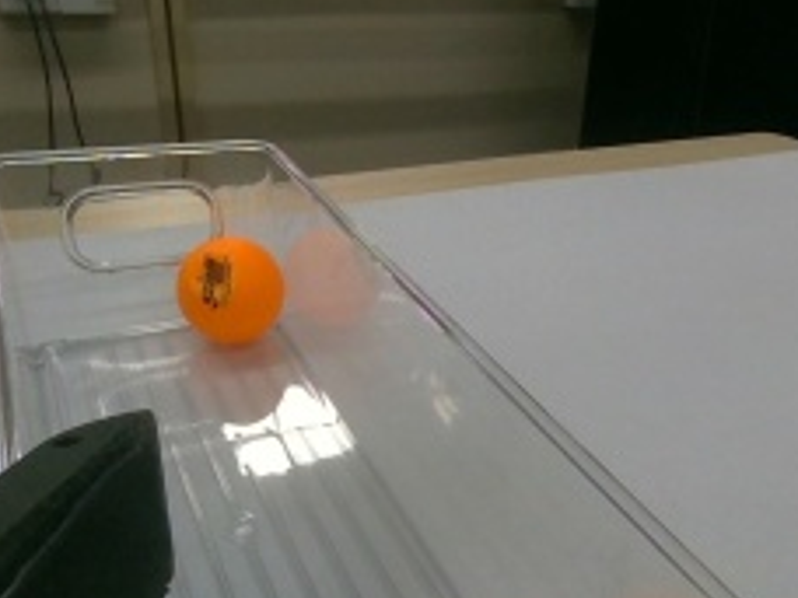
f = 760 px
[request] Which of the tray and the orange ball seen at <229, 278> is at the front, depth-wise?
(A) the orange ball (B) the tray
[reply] B
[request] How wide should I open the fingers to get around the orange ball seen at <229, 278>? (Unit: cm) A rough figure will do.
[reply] 4 centimetres
